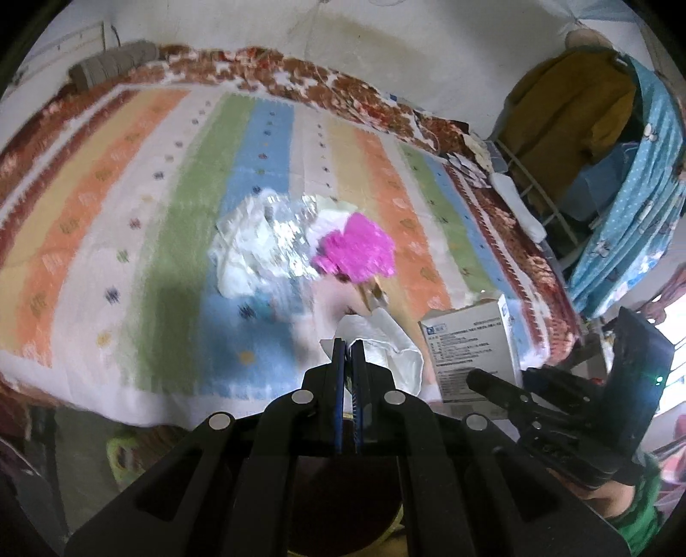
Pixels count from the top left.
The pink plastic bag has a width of 0.102 meters.
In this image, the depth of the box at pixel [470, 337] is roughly 0.179 meters.
